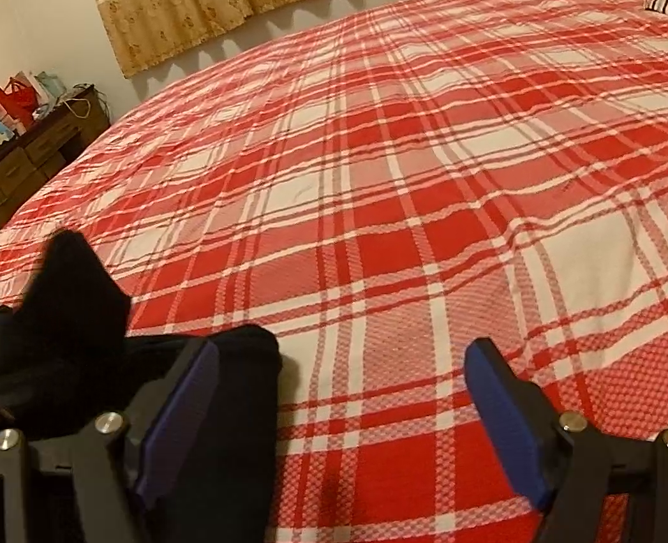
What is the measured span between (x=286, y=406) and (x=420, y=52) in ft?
1.748

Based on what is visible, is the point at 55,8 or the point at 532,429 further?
the point at 55,8

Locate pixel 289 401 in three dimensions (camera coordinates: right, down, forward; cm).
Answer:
(-2.1, 6.0, 17.5)

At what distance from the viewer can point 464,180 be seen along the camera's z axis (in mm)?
244

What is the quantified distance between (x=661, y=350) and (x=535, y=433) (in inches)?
3.23

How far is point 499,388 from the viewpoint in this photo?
0.294 ft

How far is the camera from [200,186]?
397mm

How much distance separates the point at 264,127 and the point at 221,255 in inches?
9.90

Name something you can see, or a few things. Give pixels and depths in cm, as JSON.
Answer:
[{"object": "dark dresser", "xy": [25, 168], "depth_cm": 156.2}, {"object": "bedspread", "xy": [478, 187], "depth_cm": 23.2}, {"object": "pants", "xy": [222, 443], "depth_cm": 14.6}]

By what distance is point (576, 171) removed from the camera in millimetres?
202

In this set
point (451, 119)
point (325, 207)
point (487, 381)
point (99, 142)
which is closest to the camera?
point (487, 381)

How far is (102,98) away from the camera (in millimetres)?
2197

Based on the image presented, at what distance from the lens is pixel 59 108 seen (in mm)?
1816

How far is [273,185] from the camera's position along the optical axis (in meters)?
0.331

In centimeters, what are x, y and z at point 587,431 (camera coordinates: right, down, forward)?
(5.6, 3.7, 6.8)

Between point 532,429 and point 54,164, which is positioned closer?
point 532,429

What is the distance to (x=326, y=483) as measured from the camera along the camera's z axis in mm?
141

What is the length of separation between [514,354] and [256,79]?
785 millimetres
